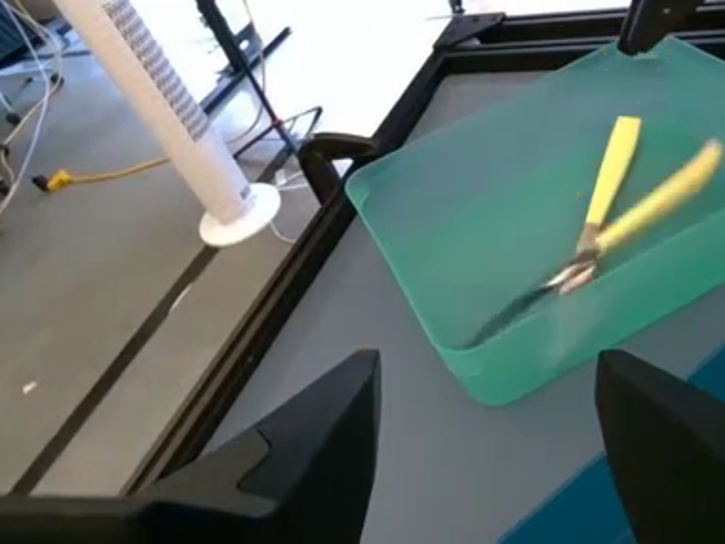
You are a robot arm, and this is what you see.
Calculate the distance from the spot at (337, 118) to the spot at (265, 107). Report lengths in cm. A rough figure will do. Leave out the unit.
29
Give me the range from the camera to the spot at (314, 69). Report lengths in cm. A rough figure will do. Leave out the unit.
270
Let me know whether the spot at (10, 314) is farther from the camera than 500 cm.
no
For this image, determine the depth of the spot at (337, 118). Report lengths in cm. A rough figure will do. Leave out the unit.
234
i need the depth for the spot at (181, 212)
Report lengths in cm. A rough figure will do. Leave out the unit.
227
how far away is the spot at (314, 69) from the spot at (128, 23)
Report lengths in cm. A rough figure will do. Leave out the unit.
116
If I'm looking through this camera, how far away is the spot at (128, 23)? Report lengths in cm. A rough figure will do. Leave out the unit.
165
